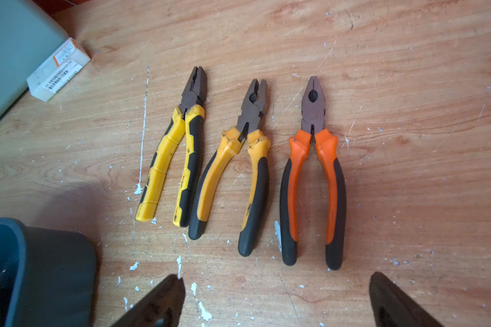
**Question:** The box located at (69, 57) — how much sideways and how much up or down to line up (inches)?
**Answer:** 13 to the left and 4 up

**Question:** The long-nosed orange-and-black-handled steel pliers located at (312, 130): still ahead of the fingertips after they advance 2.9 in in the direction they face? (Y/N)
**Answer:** Y

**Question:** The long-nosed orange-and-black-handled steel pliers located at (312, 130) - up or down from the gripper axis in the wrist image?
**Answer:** up

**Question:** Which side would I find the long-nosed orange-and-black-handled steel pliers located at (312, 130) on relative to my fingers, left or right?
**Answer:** right

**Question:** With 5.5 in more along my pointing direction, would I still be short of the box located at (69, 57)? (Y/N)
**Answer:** Y

